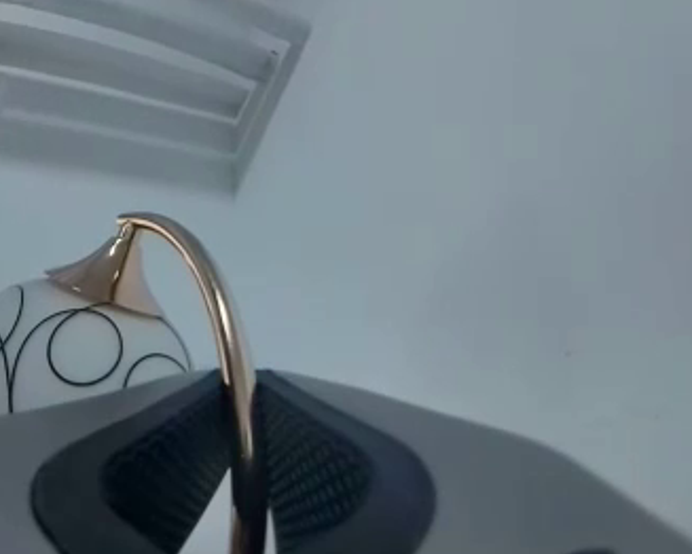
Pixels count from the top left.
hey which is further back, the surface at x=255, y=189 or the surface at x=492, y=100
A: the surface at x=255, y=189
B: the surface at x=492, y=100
A

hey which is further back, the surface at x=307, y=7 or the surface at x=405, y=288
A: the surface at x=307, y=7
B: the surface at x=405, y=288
A

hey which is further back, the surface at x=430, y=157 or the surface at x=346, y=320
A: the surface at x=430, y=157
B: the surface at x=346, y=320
B

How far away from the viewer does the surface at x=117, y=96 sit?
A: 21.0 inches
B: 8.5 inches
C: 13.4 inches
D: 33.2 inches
D

